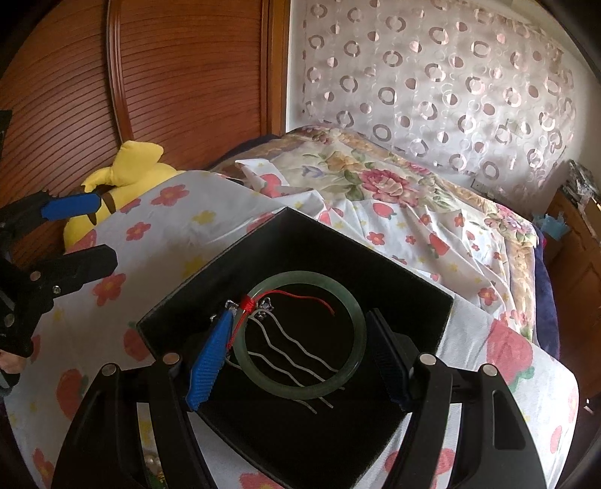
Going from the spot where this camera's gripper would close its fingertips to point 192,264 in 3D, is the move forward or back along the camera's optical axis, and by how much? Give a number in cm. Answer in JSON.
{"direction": "forward", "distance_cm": 6.6}

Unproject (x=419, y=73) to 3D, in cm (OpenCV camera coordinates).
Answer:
(84.6, -127.0, 108.5)

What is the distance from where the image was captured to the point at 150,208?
255 millimetres

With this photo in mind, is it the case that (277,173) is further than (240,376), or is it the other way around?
(277,173)

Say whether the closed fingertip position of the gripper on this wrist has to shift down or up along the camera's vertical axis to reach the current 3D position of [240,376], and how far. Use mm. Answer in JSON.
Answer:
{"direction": "down", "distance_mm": 42}

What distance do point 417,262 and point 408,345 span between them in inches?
21.51

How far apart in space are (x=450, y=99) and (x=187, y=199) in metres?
1.77

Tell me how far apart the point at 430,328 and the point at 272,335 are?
0.328 ft

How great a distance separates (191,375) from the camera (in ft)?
0.22

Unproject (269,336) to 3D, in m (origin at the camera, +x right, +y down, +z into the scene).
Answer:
(-0.020, 0.055, 0.148)

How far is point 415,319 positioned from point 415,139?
1.81 metres

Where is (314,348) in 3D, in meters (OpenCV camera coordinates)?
(0.010, 0.061, 0.141)

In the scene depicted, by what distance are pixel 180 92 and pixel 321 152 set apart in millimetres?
629

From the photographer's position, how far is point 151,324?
0.10 metres

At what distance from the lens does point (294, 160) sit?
33.49 inches

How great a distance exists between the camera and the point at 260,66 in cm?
79.4

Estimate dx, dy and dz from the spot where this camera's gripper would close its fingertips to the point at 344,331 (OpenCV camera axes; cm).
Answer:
(2.9, 1.5, 1.5)

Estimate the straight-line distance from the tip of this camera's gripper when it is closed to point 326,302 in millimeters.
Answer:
34

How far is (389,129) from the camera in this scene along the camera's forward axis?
1.52 m

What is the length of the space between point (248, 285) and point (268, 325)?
32 millimetres

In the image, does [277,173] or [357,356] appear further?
[277,173]

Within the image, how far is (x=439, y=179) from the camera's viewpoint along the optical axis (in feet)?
3.00

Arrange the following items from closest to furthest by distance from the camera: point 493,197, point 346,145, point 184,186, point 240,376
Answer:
point 240,376, point 184,186, point 346,145, point 493,197

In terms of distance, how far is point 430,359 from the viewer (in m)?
0.07

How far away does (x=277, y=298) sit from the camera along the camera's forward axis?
16.4 centimetres

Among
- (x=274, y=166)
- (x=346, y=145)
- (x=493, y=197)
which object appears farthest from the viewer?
(x=493, y=197)
